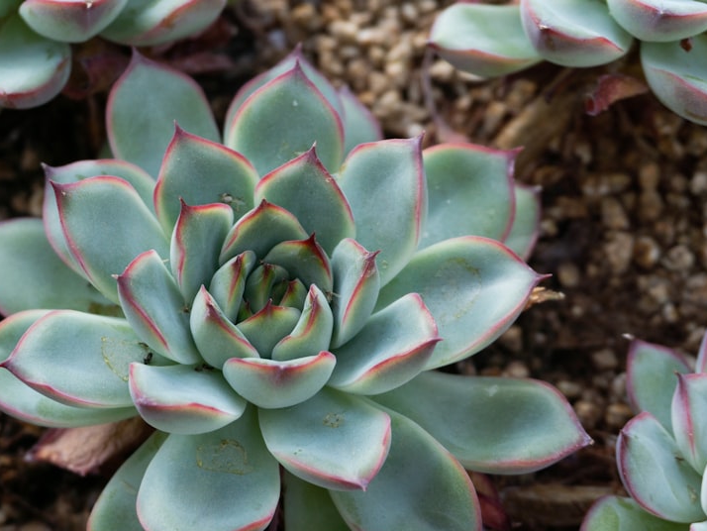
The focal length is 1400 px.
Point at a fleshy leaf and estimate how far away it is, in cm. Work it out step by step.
Position in the image: (496, 433)
Edge pixels: (375, 397), (589, 441)
Apparent size = sqrt((589 - 375)^2 + (441 - 397)^2) = 218 px
Physical size: about 4.6 cm
Depth = focal length * physical size / apparent size = 1400 * 4.6 / 218 = 29.5 cm
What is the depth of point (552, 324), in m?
0.361
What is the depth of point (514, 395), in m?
0.298
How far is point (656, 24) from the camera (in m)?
0.311
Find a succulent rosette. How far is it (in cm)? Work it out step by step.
Position in the image: (271, 341)
Edge pixels: (49, 172), (479, 514)
Apparent size = sqrt((479 - 49)^2 + (514 - 172)^2) = 549 px
Physical size: about 11.5 cm
Depth = focal length * physical size / apparent size = 1400 * 11.5 / 549 = 29.3 cm
